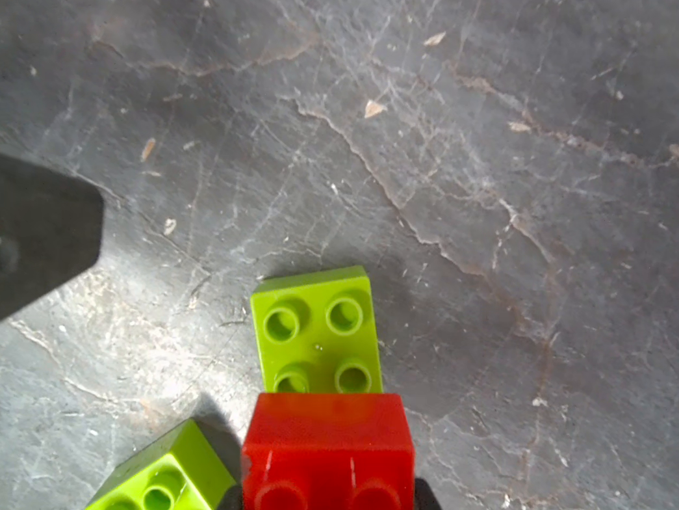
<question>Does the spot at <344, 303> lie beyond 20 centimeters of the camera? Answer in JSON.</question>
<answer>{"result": false}</answer>
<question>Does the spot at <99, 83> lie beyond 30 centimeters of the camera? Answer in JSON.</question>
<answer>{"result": false}</answer>
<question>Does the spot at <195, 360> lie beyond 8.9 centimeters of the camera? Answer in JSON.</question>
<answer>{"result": true}</answer>
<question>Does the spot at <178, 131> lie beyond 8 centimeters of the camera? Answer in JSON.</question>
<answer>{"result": true}</answer>
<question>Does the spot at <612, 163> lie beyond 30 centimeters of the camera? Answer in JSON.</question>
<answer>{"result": false}</answer>
